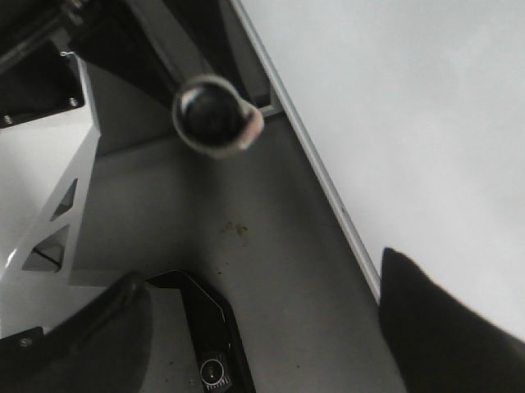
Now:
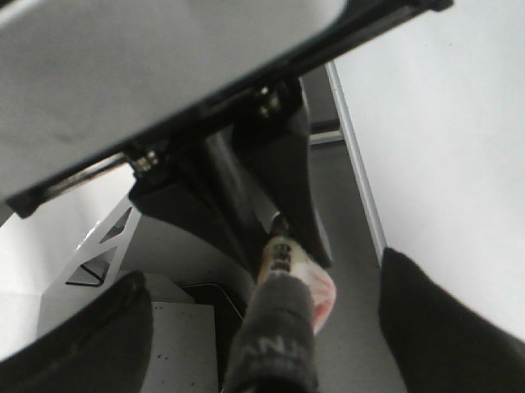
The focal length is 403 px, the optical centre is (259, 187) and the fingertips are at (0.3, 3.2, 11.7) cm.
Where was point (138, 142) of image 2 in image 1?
out of view
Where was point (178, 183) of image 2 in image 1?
[111, 18]
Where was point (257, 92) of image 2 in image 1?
out of view
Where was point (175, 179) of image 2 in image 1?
[108, 15]
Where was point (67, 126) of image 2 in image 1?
out of view
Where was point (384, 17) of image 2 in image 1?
out of view
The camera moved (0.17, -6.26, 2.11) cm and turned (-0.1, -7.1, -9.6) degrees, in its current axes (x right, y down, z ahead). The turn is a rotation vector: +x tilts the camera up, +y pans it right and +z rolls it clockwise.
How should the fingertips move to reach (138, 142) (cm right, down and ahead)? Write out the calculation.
Same point in image 1: out of view, so can't triangulate
Depth by eye: about 12.2 cm
Right of the camera = (x - centre x) * depth / focal length = (138 - 259) * 12.2 / 403 = -3.7 cm
Down from the camera = (y - centre y) * depth / focal length = (142 - 187) * 12.2 / 403 = -1.4 cm
Offset = (right, down, depth) - fingertips = (-3.7, -1.4, 12.2) - (0.3, 3.2, 11.7) = (-4.0, -4.6, 0.5) cm
Between the fingers? no
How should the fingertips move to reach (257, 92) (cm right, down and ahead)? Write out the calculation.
Same point in image 1: out of view, so can't triangulate
Depth by eye: about 12.1 cm
Right of the camera = (x - centre x) * depth / focal length = (257 - 259) * 12.1 / 403 = -0.1 cm
Down from the camera = (y - centre y) * depth / focal length = (92 - 187) * 12.1 / 403 = -2.9 cm
Offset = (right, down, depth) - fingertips = (-0.1, -2.9, 12.1) - (0.3, 3.2, 11.7) = (-0.4, -6.1, 0.4) cm
Between the fingers? no
